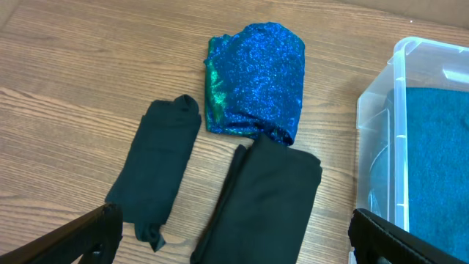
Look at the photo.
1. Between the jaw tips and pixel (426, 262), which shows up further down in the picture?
Pixel (426, 262) is further down in the picture.
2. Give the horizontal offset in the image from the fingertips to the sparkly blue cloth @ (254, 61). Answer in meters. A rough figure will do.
About 0.03 meters to the right.
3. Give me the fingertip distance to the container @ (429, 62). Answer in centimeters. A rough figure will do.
Around 40 centimeters to the container @ (429, 62).
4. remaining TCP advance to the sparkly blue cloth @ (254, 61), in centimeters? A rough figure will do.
Estimated 32 centimeters.
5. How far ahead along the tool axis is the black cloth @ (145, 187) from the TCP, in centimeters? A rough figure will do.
Around 21 centimeters to go.
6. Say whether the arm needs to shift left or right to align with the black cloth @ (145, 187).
Left.
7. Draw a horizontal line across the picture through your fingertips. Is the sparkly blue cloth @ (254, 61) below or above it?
The sparkly blue cloth @ (254, 61) appears above the fingertips in the picture.
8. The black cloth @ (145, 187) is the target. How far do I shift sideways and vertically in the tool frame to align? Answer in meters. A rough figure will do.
It's 0.13 meters to the left and 0.16 meters down.
